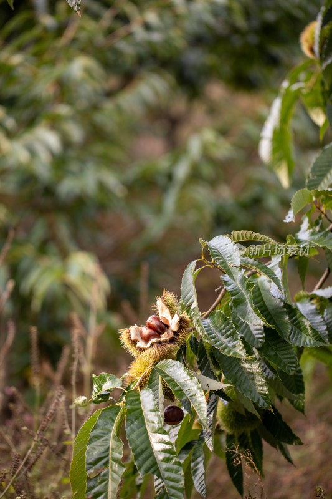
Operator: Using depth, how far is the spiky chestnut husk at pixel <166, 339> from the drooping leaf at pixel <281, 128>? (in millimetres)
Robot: 437 millimetres
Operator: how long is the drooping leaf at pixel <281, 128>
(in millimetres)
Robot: 183 millimetres
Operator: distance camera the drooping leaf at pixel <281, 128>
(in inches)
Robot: 30.6 inches
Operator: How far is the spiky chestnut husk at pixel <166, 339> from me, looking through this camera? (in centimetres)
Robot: 47.5 centimetres
